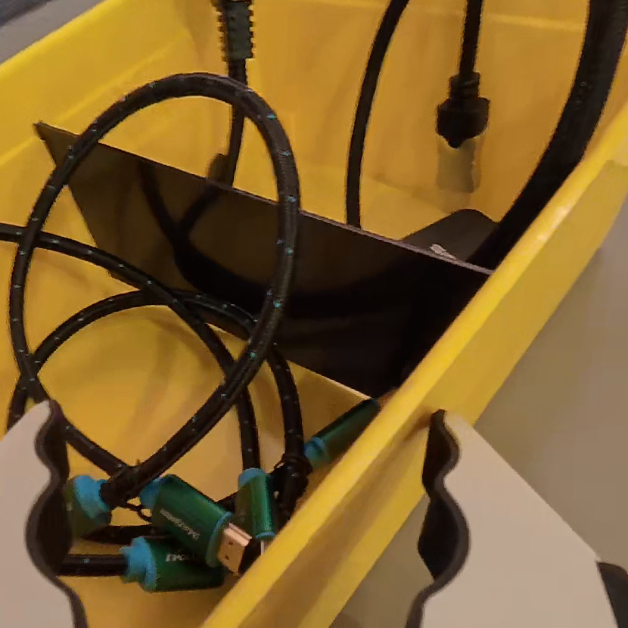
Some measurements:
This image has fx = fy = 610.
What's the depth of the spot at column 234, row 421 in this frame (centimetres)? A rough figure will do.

It's about 23 cm away.

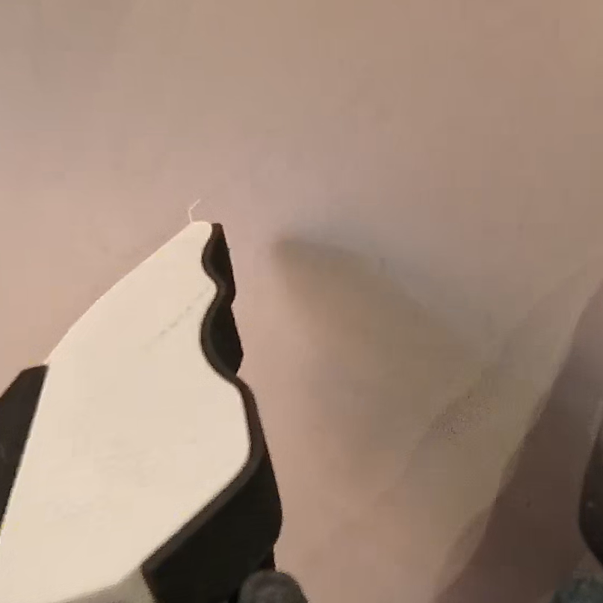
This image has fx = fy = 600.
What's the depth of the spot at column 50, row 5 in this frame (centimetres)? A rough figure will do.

It's about 18 cm away.

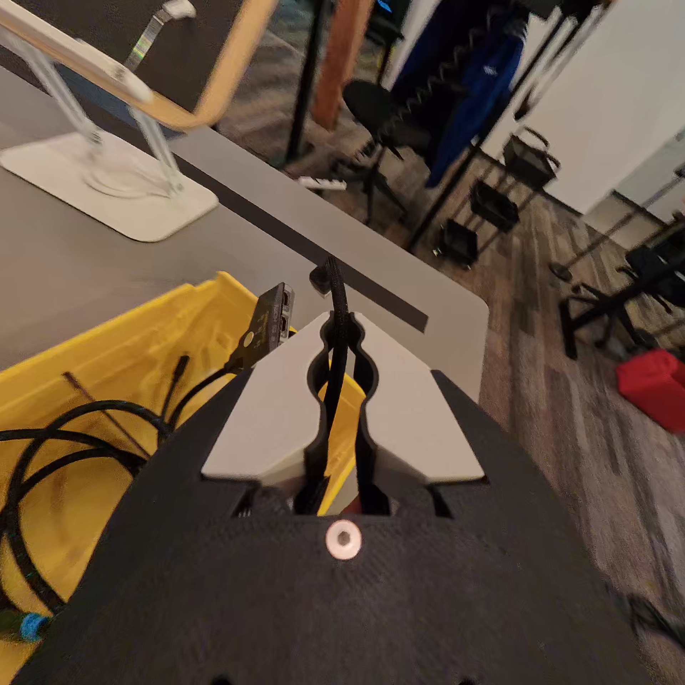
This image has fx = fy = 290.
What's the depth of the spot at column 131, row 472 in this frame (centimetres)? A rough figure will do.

It's about 23 cm away.

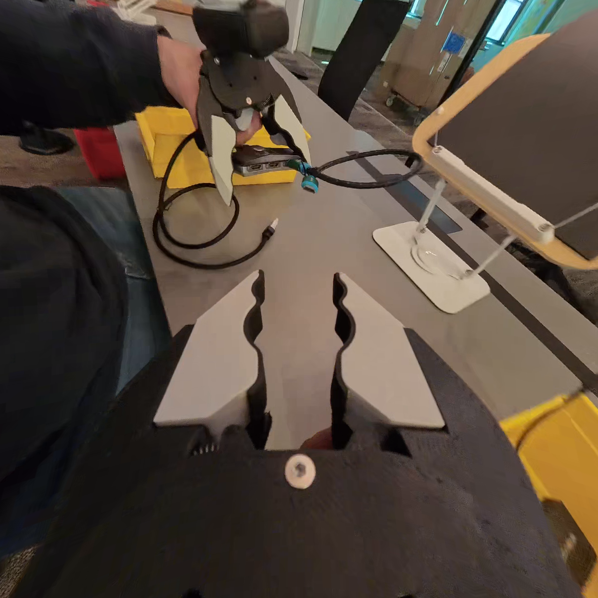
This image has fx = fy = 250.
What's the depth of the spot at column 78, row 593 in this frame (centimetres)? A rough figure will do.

It's about 4 cm away.

